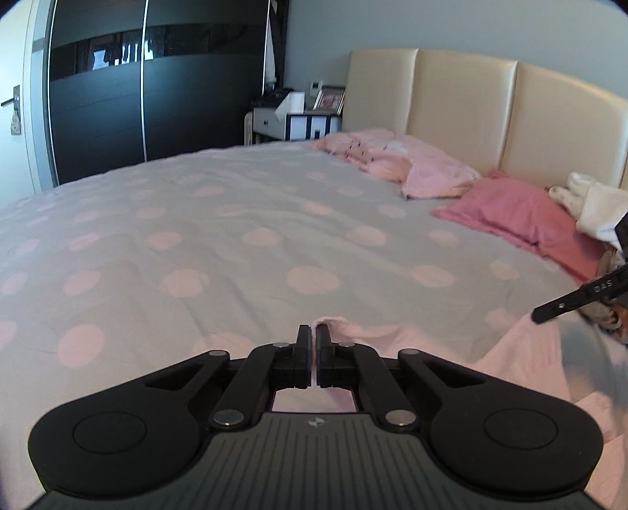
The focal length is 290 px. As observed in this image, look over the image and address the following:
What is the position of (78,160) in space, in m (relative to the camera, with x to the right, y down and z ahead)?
(-1.577, -0.662, 1.372)

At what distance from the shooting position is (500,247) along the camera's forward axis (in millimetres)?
549

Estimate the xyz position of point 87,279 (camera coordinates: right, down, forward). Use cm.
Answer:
(-35.8, 3.0, 35.3)

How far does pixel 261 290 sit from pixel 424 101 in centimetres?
111.6

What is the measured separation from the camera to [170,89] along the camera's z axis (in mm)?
1542

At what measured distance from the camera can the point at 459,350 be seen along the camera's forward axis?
0.307m

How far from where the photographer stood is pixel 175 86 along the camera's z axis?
1.552 m

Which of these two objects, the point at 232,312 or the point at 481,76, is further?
the point at 481,76

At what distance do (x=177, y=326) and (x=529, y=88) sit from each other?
117.0 cm

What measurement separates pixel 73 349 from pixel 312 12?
2223 millimetres

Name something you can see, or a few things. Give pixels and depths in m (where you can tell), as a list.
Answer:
- cream padded headboard [463, 106]: 0.920 m
- nightstand [294, 122]: 1.414 m
- garment [522, 353]
- dotted bed [236, 220]: 0.559 m
- dark wardrobe [157, 90]: 1.498 m

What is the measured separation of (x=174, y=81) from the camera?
153.2 centimetres

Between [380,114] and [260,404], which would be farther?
[380,114]

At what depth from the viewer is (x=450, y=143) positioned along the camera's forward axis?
1025mm

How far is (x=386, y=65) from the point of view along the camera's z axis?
1.135 meters

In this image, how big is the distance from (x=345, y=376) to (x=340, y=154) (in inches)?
43.09

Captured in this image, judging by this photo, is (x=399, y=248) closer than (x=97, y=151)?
Yes

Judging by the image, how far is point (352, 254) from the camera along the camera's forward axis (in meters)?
0.479
